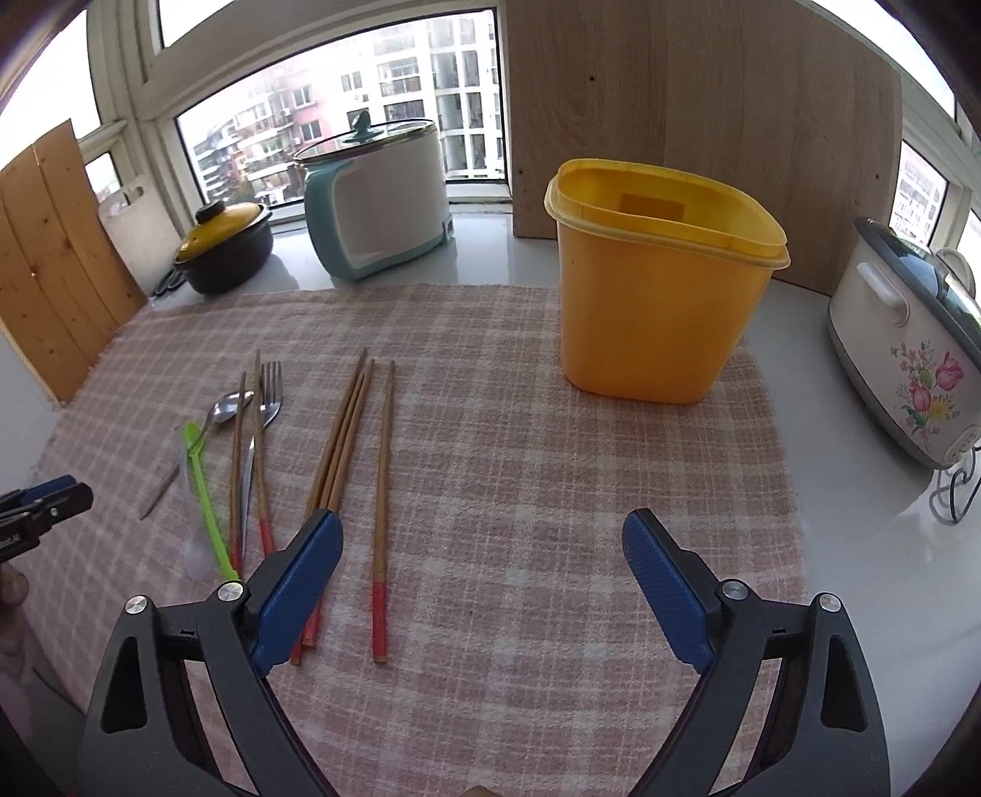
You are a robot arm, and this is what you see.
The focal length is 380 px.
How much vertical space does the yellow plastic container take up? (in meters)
0.142 meters

